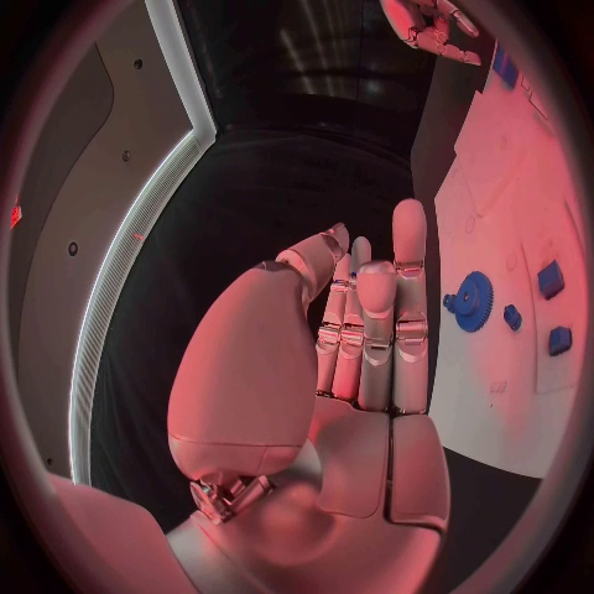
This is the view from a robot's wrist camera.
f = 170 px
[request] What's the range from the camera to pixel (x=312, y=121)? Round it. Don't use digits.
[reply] Ninety-one centimetres.
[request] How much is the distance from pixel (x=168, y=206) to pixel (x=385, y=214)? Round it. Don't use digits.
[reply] One hundred fifty-nine centimetres.
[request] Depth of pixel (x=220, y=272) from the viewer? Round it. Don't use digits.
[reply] Seventy-nine centimetres.
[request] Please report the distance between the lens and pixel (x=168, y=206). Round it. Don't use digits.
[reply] One hundred nine centimetres.
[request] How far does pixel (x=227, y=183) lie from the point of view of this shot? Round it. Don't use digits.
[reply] Ninety-eight centimetres.
